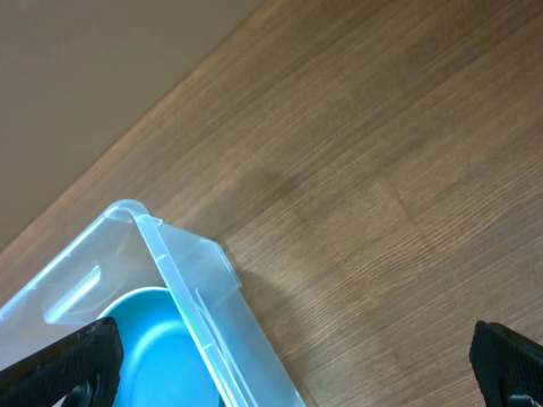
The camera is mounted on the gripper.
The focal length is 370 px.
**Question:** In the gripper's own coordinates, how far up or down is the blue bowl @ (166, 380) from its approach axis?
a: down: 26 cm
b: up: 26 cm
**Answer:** a

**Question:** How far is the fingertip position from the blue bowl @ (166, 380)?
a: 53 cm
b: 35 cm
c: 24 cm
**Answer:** b

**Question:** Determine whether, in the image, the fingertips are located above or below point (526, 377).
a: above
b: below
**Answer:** a

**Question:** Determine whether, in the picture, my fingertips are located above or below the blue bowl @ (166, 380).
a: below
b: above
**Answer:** b

